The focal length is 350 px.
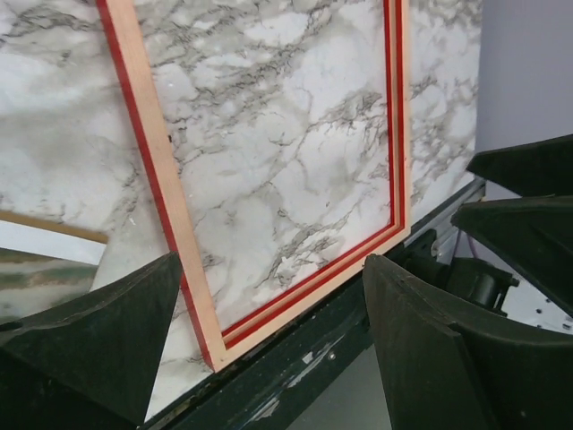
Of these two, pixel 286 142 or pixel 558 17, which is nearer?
pixel 286 142

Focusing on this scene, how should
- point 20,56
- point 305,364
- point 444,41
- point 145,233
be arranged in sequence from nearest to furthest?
point 20,56, point 145,233, point 305,364, point 444,41

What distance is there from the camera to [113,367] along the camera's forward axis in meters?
0.09

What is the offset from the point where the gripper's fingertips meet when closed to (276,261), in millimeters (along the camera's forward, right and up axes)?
(218, -7, -25)

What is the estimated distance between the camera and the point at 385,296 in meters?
0.12

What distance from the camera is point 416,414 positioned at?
3.58 inches

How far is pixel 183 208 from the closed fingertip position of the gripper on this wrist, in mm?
140

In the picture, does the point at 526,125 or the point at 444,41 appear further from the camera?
the point at 526,125

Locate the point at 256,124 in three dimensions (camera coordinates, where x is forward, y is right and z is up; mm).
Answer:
(315, -29, 85)

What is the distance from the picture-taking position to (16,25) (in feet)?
0.64

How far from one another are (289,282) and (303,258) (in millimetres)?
31

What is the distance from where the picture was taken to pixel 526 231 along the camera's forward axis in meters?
0.18

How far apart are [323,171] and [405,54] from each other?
7.16 inches

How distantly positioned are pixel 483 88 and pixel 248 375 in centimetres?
61.5

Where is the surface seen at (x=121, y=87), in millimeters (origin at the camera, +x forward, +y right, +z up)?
(235, -113, 89)

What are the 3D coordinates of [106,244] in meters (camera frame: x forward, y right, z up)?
(0.249, -0.130, -0.018)

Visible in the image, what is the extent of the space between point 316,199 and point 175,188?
0.572 feet

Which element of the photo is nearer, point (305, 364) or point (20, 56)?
point (20, 56)

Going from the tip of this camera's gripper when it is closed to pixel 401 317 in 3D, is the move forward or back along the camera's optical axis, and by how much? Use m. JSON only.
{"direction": "back", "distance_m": 0.048}

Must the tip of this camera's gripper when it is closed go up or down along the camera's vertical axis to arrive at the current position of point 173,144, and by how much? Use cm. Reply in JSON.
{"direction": "up", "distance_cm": 7.6}

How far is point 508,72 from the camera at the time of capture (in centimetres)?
59.1

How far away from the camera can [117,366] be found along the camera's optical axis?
0.303 ft

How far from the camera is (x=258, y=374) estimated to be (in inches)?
15.22

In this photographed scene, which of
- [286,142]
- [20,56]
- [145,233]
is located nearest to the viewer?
[20,56]

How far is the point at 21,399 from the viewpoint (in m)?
0.06

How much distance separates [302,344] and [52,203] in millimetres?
311

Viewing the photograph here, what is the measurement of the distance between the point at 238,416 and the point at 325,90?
36.0cm
